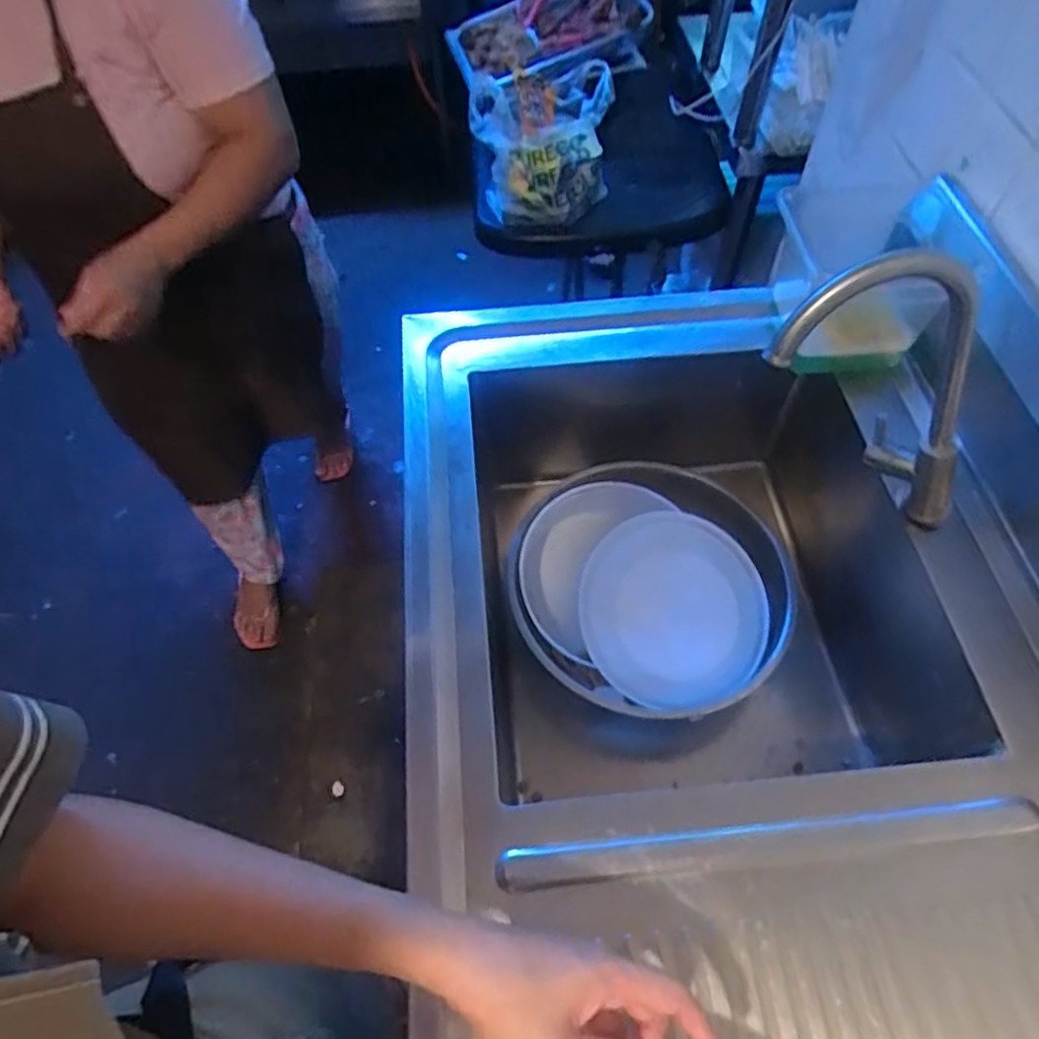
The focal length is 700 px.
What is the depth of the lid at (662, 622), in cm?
75.5
